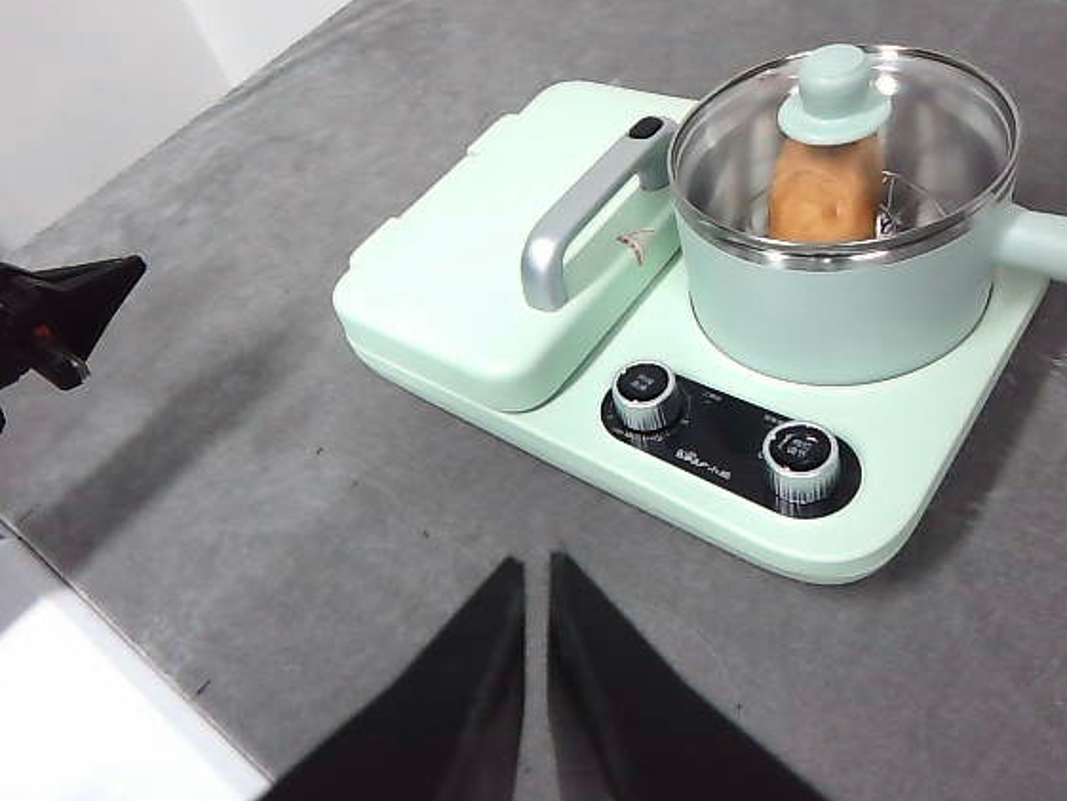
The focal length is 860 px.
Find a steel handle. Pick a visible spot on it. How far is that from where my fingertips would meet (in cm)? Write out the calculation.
Where the fingertips would meet: at (539, 586), depth ≈ 12.3 cm
Steel handle: at (579, 219), depth ≈ 45.4 cm
Forward = object depth − fingertip depth = 45.4 − 12.3 = 33.1 cm
Right of the fingertips ≈ 2.4 cm
Down from the fingertips ≈ -11.5 cm
Distance = √(forward² + right² + down²) = √(33.1² + 2.4² + (-11.5)²) = 35.1 cm
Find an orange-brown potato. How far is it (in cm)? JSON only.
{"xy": [820, 198], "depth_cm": 40.1}
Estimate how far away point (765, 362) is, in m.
0.43
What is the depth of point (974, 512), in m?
0.42
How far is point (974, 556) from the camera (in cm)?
40.7
